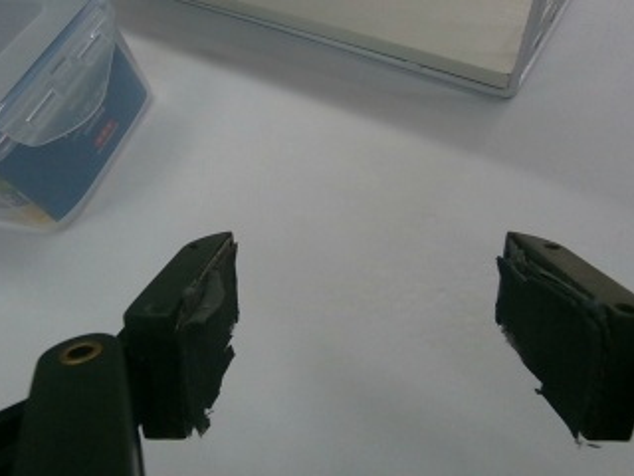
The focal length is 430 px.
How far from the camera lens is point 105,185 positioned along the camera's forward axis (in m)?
0.247

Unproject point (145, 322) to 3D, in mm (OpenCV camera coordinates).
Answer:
(-27, 13, 68)

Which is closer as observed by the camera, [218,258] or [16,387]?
[218,258]

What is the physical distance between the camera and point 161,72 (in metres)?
0.289

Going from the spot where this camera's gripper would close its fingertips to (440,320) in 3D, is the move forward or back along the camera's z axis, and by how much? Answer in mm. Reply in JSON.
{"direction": "forward", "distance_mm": 64}

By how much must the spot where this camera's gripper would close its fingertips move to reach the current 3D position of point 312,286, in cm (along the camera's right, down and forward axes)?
(-1.5, 1.3, 8.2)

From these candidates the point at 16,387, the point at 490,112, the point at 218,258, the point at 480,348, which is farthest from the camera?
the point at 490,112

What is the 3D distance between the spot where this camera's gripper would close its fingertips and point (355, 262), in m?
0.084

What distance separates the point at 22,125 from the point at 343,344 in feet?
0.567

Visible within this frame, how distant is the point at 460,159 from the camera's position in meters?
0.214

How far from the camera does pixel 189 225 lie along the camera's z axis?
22.4 centimetres

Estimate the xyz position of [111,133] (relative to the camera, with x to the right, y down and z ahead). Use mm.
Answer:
(-116, -59, 247)

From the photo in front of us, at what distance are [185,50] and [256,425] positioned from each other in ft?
0.815

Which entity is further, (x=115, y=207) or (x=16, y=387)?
(x=115, y=207)

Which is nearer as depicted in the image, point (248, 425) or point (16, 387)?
point (248, 425)

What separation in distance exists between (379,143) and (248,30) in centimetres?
14.0

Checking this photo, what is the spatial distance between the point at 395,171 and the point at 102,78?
162 millimetres

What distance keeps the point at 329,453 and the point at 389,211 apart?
0.109 metres

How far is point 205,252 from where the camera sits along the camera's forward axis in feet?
0.298

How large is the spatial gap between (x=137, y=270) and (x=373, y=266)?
0.380 ft

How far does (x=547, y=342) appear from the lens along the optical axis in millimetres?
82

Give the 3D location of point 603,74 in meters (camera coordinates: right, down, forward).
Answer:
(0.155, -0.088, 0.225)

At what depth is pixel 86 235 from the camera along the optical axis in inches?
9.09

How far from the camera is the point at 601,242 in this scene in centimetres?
18.0

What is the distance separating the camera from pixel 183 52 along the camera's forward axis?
296mm

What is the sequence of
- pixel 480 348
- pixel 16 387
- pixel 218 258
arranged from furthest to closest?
1. pixel 16 387
2. pixel 480 348
3. pixel 218 258

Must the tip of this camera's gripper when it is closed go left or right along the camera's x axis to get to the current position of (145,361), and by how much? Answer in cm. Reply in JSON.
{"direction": "left", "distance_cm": 4.0}
